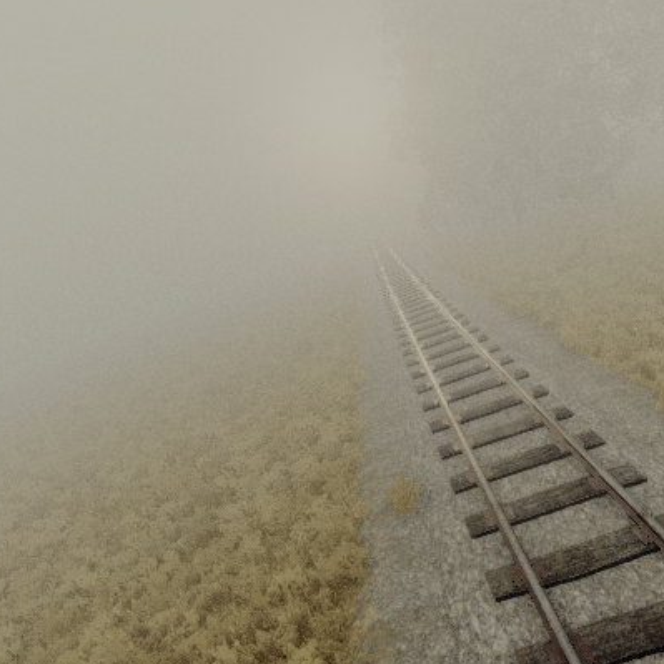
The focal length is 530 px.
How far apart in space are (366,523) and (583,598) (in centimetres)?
409

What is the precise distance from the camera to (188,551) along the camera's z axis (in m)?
11.0

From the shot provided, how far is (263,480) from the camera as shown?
39.6ft

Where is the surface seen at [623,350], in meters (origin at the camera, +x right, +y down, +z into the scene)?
(6.77, 0.44, 11.79)

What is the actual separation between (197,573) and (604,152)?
32.1 metres

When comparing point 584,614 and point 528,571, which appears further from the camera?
point 528,571

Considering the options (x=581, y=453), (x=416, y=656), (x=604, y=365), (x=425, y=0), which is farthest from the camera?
(x=425, y=0)

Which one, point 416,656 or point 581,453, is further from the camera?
point 581,453

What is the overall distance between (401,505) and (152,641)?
14.6 ft

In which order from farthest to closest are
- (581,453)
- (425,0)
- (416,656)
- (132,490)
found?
1. (425,0)
2. (132,490)
3. (581,453)
4. (416,656)

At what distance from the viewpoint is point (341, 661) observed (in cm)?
643

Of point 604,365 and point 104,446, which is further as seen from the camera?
point 104,446

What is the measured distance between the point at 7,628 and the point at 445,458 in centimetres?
846

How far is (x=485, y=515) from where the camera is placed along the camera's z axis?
7334mm

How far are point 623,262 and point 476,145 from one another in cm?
2432

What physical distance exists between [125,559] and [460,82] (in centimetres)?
3242

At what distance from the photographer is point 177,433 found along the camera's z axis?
1886cm

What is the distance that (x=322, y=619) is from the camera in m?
7.00

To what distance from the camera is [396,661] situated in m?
5.81

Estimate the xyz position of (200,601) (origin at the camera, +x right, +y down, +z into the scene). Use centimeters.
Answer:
(-215, 450, 890)

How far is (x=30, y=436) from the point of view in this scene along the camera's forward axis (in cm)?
2837

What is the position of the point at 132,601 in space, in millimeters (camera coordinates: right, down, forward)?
(-3468, 4756, 9498)
